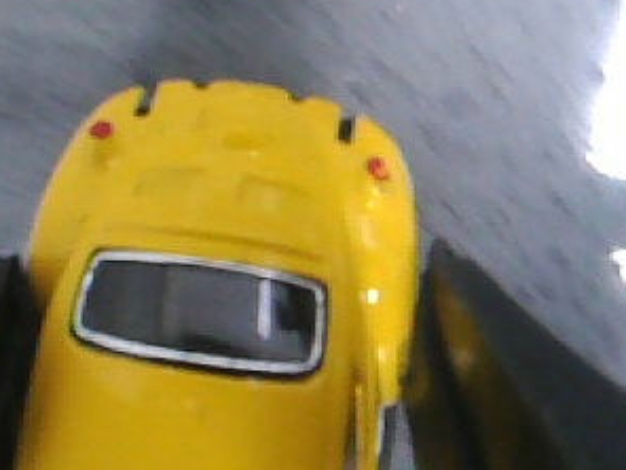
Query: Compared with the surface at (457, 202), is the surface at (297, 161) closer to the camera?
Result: Yes
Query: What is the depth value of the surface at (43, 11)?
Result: About 20.6 cm
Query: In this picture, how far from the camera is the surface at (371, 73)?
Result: About 20.0 cm
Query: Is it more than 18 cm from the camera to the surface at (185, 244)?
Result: No
